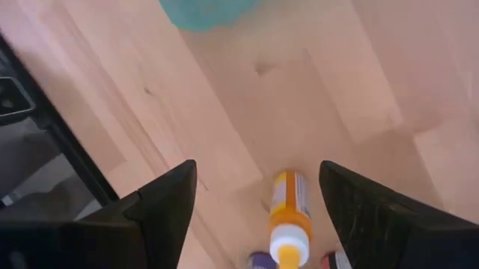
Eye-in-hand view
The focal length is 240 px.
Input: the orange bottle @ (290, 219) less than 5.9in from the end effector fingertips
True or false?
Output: true
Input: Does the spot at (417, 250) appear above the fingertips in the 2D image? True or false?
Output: false
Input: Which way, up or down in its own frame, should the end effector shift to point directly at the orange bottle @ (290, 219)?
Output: down
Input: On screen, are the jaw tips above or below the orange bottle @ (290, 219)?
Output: above
